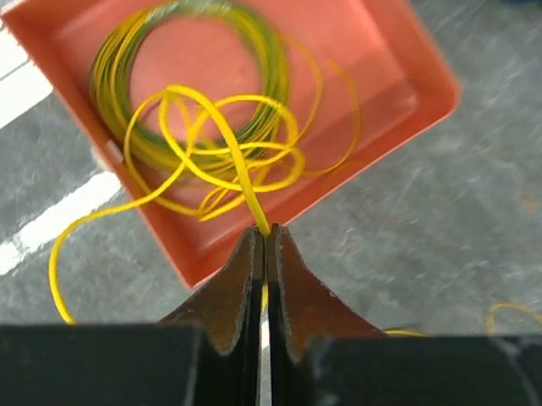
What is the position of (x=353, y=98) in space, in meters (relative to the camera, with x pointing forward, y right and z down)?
(0.338, 0.057, -0.073)

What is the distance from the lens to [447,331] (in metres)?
0.370

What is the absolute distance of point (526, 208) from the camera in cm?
36.3

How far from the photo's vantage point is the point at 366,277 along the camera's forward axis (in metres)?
0.358

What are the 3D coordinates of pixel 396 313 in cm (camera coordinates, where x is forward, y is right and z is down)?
(36.4, 9.2, 8.1)

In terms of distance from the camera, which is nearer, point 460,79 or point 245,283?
point 245,283

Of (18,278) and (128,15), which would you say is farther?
(18,278)

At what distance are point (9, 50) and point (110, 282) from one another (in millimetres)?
173

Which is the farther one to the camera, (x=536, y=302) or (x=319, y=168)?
(x=536, y=302)

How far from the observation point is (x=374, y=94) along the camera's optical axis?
340 mm

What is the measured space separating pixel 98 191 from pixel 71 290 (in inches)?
2.80

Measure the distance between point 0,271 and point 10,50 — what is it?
150 millimetres

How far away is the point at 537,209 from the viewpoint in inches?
14.33

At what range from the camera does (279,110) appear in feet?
1.060

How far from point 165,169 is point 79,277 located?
98 millimetres

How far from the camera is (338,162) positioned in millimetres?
343

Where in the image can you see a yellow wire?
(229,158)

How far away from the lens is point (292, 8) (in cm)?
32.7

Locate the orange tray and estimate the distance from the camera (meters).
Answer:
(391, 64), 0.337 meters
